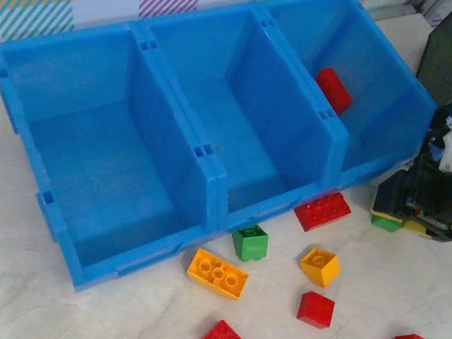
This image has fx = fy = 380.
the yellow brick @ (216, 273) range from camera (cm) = 41.9
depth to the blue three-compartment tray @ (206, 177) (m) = 0.345
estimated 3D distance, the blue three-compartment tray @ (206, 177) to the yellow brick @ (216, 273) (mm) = 124
